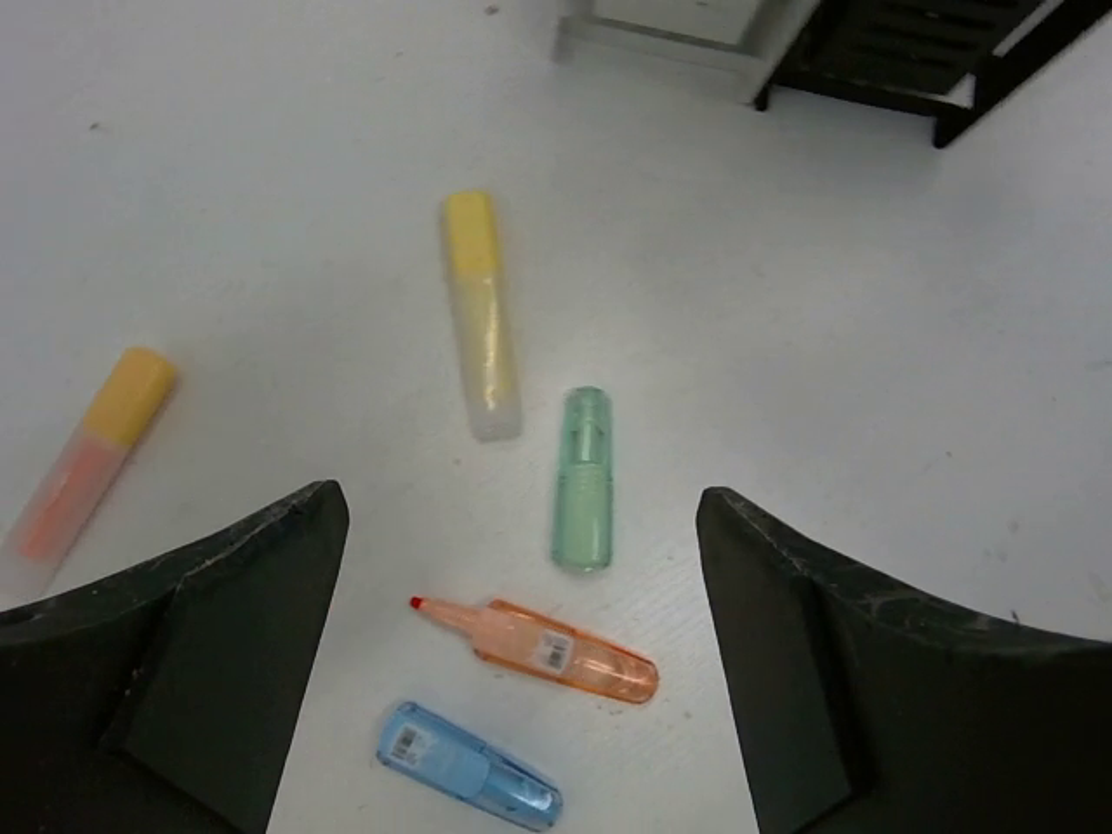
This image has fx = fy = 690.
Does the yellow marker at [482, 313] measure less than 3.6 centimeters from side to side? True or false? true
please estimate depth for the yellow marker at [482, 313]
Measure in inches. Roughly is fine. I'd say 13 inches.
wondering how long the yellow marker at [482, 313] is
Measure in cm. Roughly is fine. close to 12 centimeters
